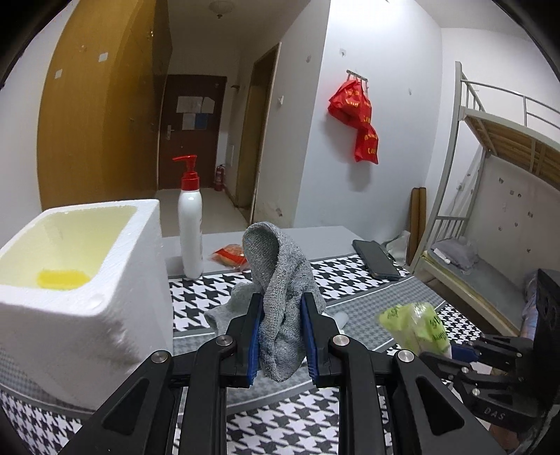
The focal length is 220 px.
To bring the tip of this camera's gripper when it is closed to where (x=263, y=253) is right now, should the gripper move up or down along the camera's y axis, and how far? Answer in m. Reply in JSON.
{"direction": "up", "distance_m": 0.029}

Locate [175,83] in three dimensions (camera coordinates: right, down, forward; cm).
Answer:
(-173.6, -263.8, 248.5)

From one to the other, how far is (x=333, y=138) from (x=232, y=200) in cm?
207.6

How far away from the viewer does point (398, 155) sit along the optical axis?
1.61 metres

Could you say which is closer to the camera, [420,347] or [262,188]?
[420,347]

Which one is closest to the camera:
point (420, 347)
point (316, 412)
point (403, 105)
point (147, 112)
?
point (420, 347)

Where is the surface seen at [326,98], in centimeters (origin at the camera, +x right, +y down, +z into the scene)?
(28.8, -93.1, 113.8)

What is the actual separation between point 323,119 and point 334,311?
127.6cm

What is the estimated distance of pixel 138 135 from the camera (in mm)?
1597

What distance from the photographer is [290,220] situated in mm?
1553

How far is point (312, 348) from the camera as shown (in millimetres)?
76

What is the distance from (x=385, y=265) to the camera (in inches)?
18.15

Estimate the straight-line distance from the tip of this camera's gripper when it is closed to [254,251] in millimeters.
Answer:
36

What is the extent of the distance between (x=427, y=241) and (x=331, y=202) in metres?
0.75

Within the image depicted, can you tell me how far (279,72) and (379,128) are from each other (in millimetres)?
1032

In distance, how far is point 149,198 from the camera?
99.38 inches

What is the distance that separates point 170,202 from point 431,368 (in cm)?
320.4

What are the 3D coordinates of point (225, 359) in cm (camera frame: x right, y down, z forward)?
(-2.1, 4.3, 7.0)

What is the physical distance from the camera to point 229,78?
280.7 cm

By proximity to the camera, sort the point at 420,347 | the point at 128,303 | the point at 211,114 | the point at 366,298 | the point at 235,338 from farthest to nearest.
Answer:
the point at 211,114, the point at 366,298, the point at 420,347, the point at 128,303, the point at 235,338

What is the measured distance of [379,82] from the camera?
119.3cm

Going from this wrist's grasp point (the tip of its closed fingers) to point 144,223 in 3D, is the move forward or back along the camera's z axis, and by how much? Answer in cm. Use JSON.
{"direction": "forward", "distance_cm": 2.1}

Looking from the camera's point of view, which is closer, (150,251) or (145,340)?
(145,340)

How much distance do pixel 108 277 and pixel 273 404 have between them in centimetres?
19.6

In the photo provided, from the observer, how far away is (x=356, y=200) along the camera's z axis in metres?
1.64

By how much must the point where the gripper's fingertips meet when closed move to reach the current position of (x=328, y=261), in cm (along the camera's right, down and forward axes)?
(10.3, 0.4, 33.3)

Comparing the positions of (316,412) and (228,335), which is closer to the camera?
(228,335)
